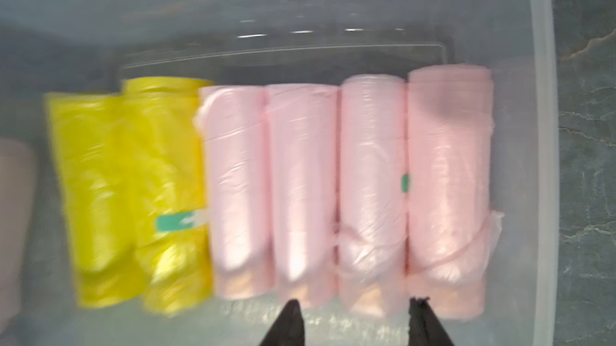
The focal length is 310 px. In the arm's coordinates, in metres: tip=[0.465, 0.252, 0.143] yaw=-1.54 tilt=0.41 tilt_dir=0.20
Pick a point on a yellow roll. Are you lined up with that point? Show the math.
Yellow roll: at (83, 116)
Where the gripper would land: (363, 234)
Error right in the picture ≈ -0.167 m
Error up in the picture ≈ 0.061 m
Picture right, in the arm's axes = (cos(yaw), sin(yaw)) = (cos(-1.54), sin(-1.54)) = (0.031, -1.000)
Picture up, in the arm's axes = (-sin(yaw), cos(yaw)) = (1.000, 0.031)
Move = error right · picture right + error up · picture up = -0.167 · (0.031, -1.000) + 0.061 · (1.000, 0.031) = (0.056, 0.169) m
Target = tip + move = (0.465, 0.252) + (0.056, 0.169) = (0.521, 0.421) m
Distance to move = √(0.056² + 0.169²) = 0.178 m
Lined up (within 0.02 m)? 0.178 ≥ 0.02, so no
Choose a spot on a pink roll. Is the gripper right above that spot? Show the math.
Pink roll: at (301, 106)
Where the gripper would land: (363, 234)
Error right in the picture ≈ -0.035 m
Error up in the picture ≈ 0.067 m
Picture right, in the arm's axes = (cos(yaw), sin(yaw)) = (cos(-1.54), sin(-1.54)) = (0.031, -1.000)
Picture up, in the arm's axes = (-sin(yaw), cos(yaw)) = (1.000, 0.031)
Move = error right · picture right + error up · picture up = -0.035 · (0.031, -1.000) + 0.067 · (1.000, 0.031) = (0.066, 0.037) m
Target = tip + move = (0.465, 0.252) + (0.066, 0.037) = (0.531, 0.289) m
Distance to move = √(0.066² + 0.037²) = 0.076 m
Lined up (within 0.02 m)? 0.076 ≥ 0.02, so no
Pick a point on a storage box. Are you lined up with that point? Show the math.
Storage box: at (307, 6)
Where the gripper would land: (363, 234)
Error right in the picture ≈ -0.043 m
Error up in the picture ≈ 0.135 m
Picture right, in the arm's axes = (cos(yaw), sin(yaw)) = (cos(-1.54), sin(-1.54)) = (0.031, -1.000)
Picture up, in the arm's axes = (-sin(yaw), cos(yaw)) = (1.000, 0.031)
Move = error right · picture right + error up · picture up = -0.043 · (0.031, -1.000) + 0.135 · (1.000, 0.031) = (0.134, 0.047) m
Target = tip + move = (0.465, 0.252) + (0.134, 0.047) = (0.599, 0.299) m
Distance to move = √(0.134² + 0.047²) = 0.142 m
Lined up (within 0.02 m)? 0.142 ≥ 0.02, so no
